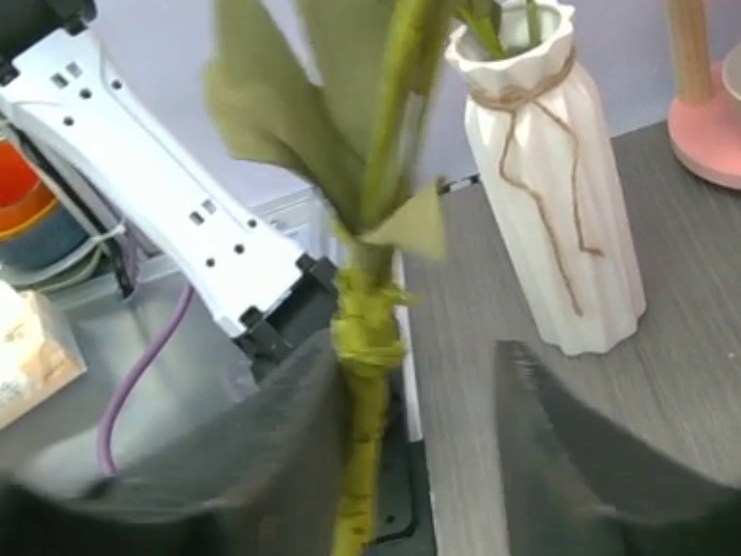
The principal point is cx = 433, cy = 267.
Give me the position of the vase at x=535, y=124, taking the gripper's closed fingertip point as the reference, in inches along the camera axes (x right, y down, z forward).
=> (2.3, -3.7, 10.1)
